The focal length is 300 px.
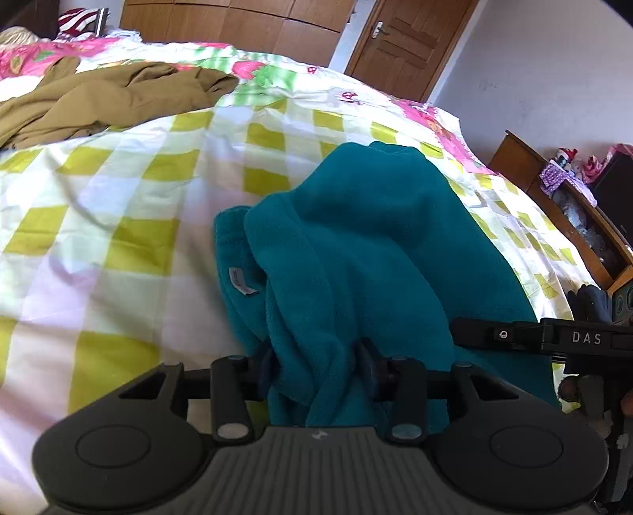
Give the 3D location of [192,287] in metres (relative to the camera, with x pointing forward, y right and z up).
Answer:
(0.194, -0.089, -0.007)

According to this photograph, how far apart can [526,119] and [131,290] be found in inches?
93.75

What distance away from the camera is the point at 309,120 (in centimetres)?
45.1

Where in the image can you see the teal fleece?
[376, 246]

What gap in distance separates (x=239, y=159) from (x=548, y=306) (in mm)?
481

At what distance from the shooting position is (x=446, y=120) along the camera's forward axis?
103.1 centimetres

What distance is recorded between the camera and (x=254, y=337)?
15.6 cm

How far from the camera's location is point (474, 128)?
6.587ft

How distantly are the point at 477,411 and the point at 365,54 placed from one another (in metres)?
2.950

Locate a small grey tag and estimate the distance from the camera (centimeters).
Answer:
(241, 282), 16.5 centimeters

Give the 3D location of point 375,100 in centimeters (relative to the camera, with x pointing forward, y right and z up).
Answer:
(72.0, 15.9, 49.9)

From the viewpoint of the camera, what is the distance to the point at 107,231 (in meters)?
0.191

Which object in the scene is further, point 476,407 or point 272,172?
point 272,172

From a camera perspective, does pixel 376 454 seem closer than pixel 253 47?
Yes

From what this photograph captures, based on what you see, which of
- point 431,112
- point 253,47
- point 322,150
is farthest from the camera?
point 253,47

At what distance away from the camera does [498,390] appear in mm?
74

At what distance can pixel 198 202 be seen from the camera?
0.814ft

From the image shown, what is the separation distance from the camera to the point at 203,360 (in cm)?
16.5

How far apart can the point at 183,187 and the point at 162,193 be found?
0.023m
